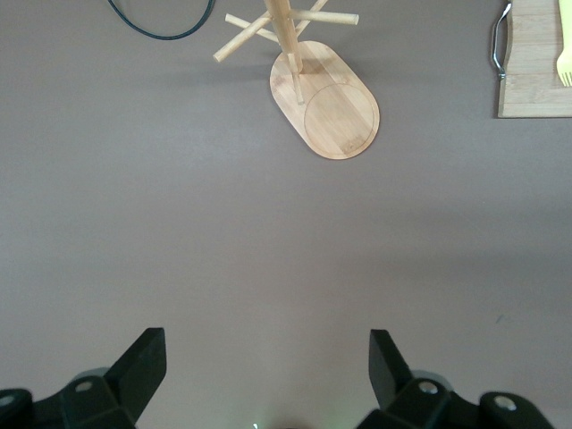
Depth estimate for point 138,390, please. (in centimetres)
12.5 centimetres.

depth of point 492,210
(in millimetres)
603 millimetres.

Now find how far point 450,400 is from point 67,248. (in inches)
30.1 inches.

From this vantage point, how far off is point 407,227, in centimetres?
62.0 centimetres.

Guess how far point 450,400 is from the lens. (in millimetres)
100 millimetres.

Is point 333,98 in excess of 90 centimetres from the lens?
No.

